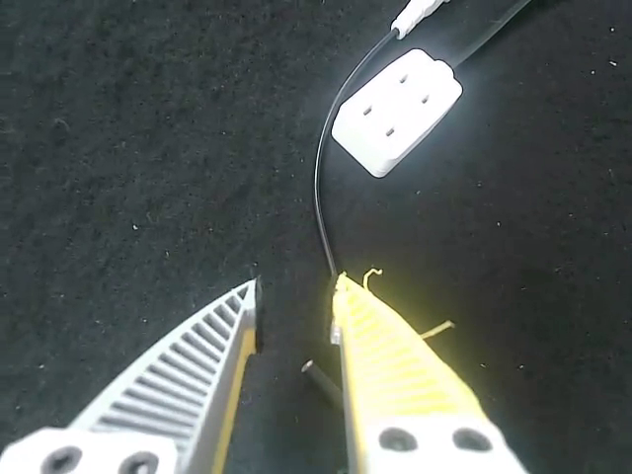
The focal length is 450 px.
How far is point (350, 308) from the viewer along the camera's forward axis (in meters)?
0.122

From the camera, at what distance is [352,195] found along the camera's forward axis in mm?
178

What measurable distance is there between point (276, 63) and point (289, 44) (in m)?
0.012

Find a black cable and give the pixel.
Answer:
(317, 189)

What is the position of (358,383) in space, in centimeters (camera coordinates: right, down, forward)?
(1.1, 3.2, 9.5)

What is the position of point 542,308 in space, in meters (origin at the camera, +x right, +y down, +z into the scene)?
(0.090, 0.029, 0.171)

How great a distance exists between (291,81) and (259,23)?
1.28 inches

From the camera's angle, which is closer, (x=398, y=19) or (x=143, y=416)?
(x=143, y=416)

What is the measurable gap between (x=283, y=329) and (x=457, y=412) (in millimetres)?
85

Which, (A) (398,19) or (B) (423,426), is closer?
(B) (423,426)

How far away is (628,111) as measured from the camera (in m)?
0.204

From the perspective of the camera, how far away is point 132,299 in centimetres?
15.9

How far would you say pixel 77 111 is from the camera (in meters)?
0.179

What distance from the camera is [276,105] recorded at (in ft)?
0.614

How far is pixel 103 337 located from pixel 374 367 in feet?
0.331

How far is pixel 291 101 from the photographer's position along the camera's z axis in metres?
0.188

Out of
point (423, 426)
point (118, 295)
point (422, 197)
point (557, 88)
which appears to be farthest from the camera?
point (557, 88)

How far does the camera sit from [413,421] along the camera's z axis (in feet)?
0.261
